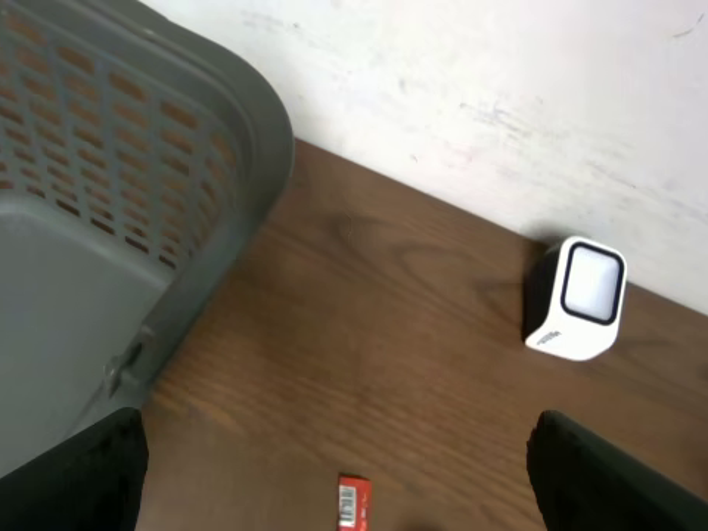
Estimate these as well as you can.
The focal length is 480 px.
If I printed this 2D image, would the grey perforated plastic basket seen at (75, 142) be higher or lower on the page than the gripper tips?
Higher
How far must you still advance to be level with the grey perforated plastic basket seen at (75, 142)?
31.3 centimeters
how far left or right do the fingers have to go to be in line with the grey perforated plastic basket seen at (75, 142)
Left: 20.6 centimeters
